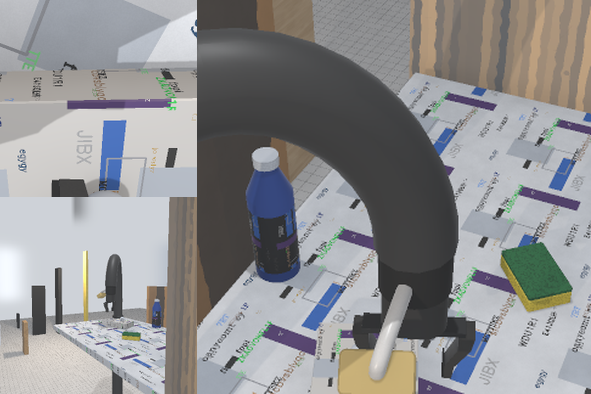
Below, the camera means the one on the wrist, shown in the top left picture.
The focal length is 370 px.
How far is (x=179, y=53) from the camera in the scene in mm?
203

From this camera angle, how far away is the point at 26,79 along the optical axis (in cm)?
18.6

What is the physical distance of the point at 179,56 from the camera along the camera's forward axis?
204 millimetres

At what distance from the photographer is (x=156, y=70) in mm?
201

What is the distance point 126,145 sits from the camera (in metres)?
0.182

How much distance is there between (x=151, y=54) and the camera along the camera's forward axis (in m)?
0.201

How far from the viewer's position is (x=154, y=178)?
19.4 cm
